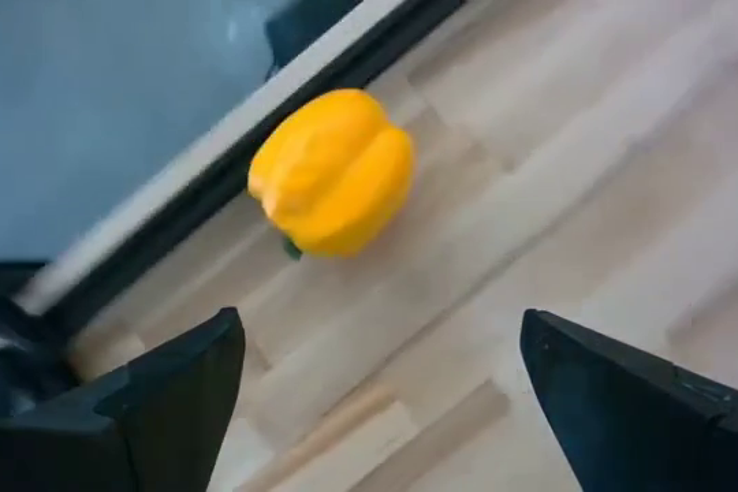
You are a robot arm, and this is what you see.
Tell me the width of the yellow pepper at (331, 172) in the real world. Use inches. roughly 3.1 inches
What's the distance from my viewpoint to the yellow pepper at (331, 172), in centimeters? roughly 21.7 centimeters
